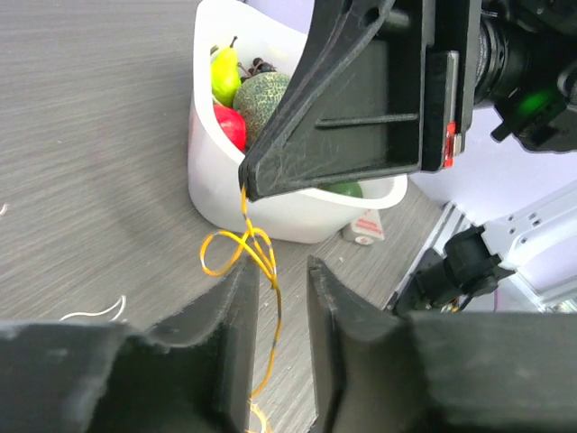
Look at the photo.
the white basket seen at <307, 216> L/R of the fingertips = Right
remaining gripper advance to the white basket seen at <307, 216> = 0.189 m
